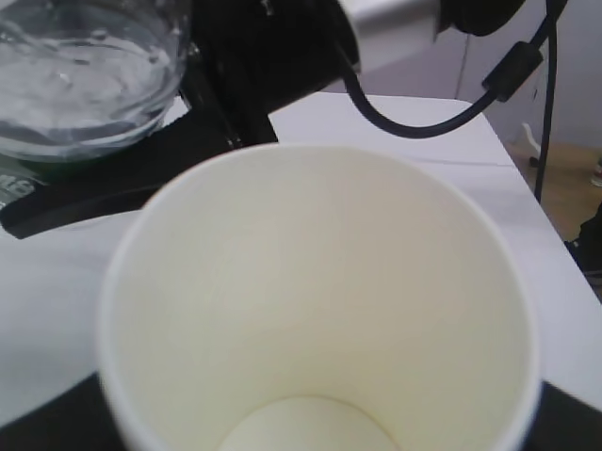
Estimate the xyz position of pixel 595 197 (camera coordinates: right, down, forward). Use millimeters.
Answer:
(998, -96, 1580)

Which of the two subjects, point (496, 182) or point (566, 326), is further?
point (496, 182)

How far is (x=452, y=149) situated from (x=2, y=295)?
33.8cm

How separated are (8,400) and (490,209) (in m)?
0.292

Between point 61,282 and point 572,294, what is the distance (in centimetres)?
27.5

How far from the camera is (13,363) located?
209 millimetres

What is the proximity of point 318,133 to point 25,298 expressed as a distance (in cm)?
26.7

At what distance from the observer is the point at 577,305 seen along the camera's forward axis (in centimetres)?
24.7

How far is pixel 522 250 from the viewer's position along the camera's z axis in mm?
282

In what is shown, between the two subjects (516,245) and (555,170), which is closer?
(516,245)

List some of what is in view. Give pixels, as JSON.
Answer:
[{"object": "water", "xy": [80, 65]}, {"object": "cup", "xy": [320, 300]}]

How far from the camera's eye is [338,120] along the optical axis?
0.448m

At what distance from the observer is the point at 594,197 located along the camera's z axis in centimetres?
158.0

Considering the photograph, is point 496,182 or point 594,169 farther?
point 594,169

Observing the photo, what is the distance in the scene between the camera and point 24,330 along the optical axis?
0.225 meters

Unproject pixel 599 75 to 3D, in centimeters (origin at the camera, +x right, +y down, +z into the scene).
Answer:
(105.4, -52.9, 163.0)

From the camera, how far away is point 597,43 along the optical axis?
5.138 feet

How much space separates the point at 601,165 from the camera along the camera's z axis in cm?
168.0
